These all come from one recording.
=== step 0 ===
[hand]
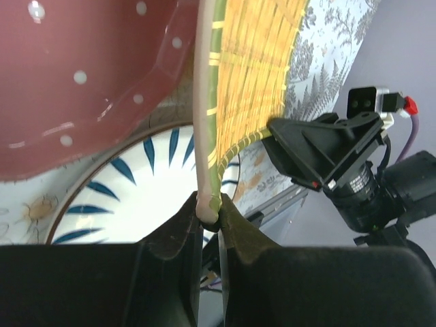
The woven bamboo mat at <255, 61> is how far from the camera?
about 19.0 cm

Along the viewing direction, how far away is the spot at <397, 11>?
about 40.0 cm

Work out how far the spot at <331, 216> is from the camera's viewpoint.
about 59.7 cm

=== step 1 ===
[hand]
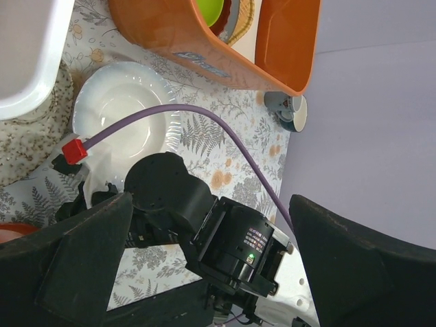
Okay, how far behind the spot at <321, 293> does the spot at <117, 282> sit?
about 33.2 cm

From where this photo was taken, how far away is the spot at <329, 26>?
about 85.0 cm

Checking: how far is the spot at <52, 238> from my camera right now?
about 8.1 cm

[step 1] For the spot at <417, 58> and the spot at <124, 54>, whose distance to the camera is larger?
the spot at <417, 58>

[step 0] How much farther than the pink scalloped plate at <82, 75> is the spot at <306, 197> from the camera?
about 48.9 cm

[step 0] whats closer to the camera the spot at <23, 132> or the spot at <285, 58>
the spot at <23, 132>

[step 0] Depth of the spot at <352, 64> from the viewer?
about 46.2 cm

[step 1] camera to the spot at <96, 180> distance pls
about 28.6 cm

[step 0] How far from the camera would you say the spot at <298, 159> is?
about 26.7 cm

